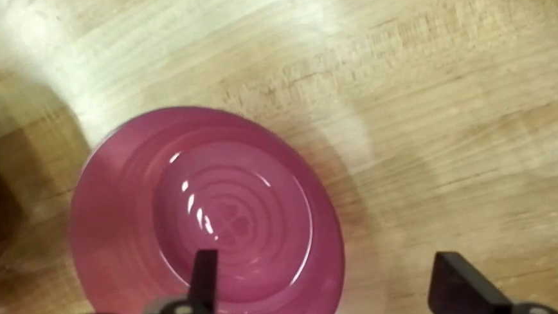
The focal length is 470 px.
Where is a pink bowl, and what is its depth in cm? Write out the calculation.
Position in the image: (197, 184)
Edge pixels: (75, 191), (344, 258)
Size in the image = sqrt((344 - 75)^2 + (258 - 191)^2) = 277 px
Real size ≈ 13.2 cm
Depth = focal length * real size / size in the image = 470 * 13.2 / 277 = 22.4 cm
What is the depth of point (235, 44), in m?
0.217
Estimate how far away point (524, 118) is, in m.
0.188
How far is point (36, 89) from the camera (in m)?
0.256
